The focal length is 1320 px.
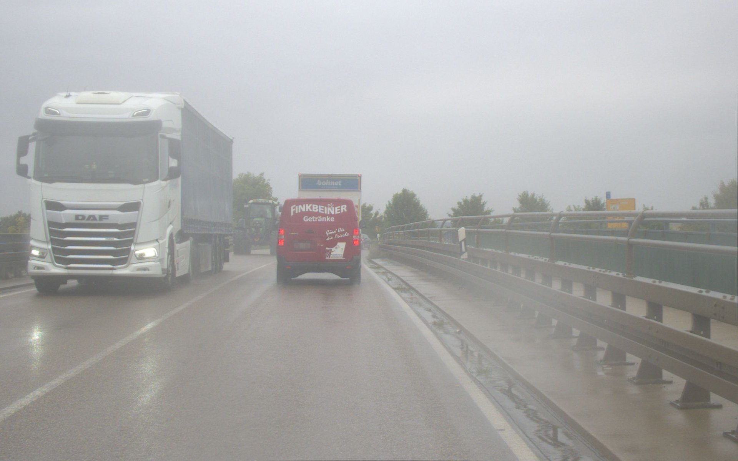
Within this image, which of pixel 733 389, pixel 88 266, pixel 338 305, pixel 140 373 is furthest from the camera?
pixel 338 305

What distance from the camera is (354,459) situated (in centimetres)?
807

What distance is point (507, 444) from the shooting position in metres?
8.48

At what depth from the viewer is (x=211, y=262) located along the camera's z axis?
32.2 metres

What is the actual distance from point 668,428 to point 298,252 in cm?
1964

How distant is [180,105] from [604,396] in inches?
659

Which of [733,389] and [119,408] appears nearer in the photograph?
[733,389]

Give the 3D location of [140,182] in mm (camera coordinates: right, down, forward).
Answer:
(-4224, -799, 24609)

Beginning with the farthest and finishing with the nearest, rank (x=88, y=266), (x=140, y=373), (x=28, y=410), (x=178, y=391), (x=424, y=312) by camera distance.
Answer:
(x=88, y=266) > (x=424, y=312) > (x=140, y=373) > (x=178, y=391) > (x=28, y=410)

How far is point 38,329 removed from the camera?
1645 centimetres

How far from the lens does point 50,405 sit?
9965mm

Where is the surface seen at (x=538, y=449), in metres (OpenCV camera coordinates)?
(1.08, 1.40, 8.31)

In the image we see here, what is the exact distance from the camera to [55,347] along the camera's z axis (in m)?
14.1

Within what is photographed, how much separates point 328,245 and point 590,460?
20.1 meters

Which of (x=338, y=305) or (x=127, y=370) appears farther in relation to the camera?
(x=338, y=305)

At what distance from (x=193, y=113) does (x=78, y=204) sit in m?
3.41

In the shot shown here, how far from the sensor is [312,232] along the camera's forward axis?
2776 centimetres

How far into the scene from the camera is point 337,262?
27.8 metres

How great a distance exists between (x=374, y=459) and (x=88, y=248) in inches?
689

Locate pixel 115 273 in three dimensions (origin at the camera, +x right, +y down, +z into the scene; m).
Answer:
(-4.67, 0.89, 24.51)

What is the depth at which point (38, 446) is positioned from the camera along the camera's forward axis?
325 inches

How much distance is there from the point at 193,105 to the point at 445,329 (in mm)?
11783

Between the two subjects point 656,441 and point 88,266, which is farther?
point 88,266
